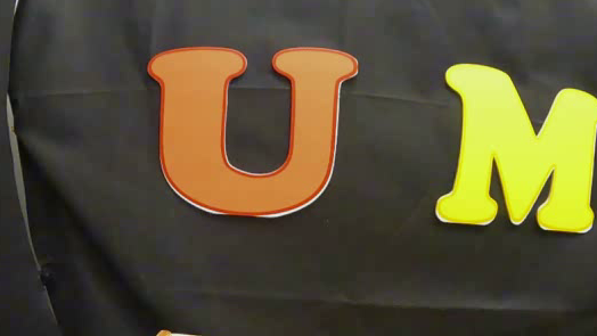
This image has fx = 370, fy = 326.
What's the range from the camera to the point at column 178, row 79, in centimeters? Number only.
52.8
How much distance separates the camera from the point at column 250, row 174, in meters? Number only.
0.538
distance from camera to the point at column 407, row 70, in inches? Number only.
20.5
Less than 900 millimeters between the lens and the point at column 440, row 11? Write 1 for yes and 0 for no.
1
